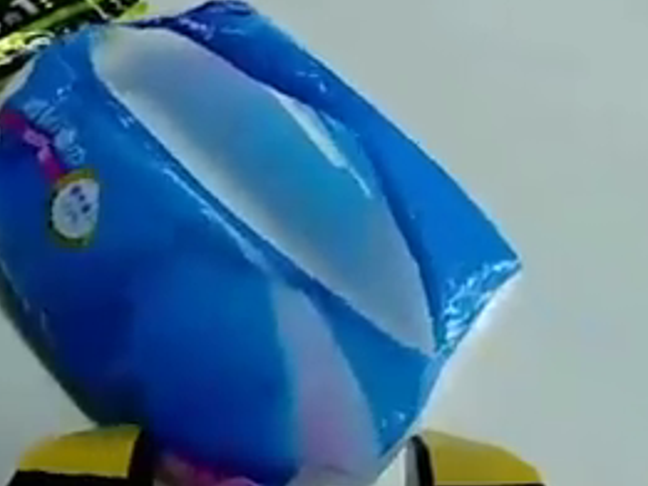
<question>Checking: how far is the soft blue plastic pack at (234, 231) from my camera right now?
A: 0.045 meters
B: 0.099 meters</question>
<answer>B</answer>
<question>How far off is the spot at (592, 358) from whoever took this picture?
A: 0.097 meters
B: 0.345 meters
C: 0.182 meters</question>
<answer>C</answer>
<question>Please tell me whether the spot at (242, 427) or the spot at (535, 278) is farther from the camera.
A: the spot at (242, 427)
B: the spot at (535, 278)</question>
<answer>B</answer>
<question>What distance is there between the soft blue plastic pack at (234, 231) and the spot at (78, 50)?
A: 0.062 meters
B: 0.090 meters
C: 0.043 meters
D: 0.130 meters</question>
<answer>A</answer>
<question>Give the depth of the spot at (281, 60) relative to the camera.
A: 0.110 meters
B: 0.054 meters
C: 0.026 meters</question>
<answer>A</answer>
